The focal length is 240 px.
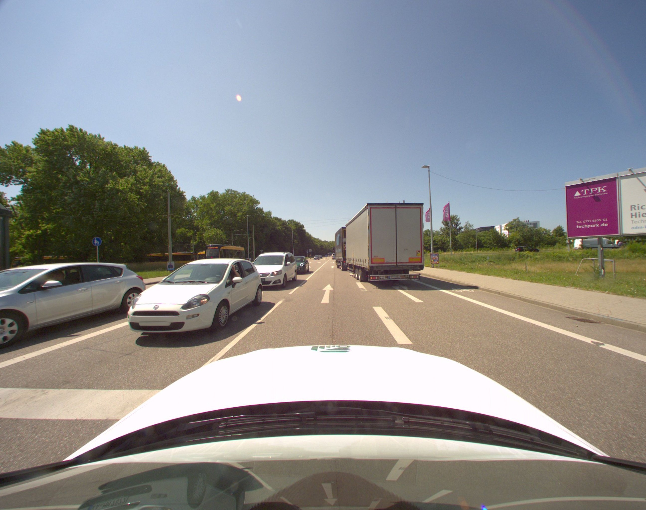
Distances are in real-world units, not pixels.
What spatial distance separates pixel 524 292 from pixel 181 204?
47.2 m

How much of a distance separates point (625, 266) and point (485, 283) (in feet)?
128

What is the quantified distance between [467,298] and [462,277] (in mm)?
5632

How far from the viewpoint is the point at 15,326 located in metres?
4.43

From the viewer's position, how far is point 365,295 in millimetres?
9056

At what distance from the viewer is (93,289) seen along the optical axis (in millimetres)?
5852

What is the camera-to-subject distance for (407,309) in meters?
6.54

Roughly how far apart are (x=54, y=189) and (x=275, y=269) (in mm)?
37345

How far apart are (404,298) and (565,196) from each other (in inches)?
709

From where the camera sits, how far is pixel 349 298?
8372 mm

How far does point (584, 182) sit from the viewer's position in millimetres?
16717

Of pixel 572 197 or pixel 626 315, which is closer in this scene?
pixel 626 315

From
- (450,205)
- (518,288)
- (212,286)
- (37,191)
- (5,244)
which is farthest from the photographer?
(450,205)

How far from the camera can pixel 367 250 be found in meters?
10.8

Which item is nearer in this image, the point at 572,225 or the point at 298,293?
the point at 298,293

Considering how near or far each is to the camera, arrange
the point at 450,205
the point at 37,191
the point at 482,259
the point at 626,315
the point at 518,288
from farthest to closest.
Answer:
the point at 450,205 > the point at 482,259 > the point at 37,191 > the point at 518,288 > the point at 626,315

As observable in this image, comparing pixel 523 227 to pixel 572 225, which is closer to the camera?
pixel 572 225

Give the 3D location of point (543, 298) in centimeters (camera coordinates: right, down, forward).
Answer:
(658, 135, 738)

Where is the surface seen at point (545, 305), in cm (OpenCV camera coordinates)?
(627, 149, 693)

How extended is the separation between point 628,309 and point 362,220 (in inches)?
340

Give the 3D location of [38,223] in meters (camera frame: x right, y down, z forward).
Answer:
(-34.88, -3.53, 29.12)

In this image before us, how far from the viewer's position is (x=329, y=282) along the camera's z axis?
13036mm

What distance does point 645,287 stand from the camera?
7310 mm
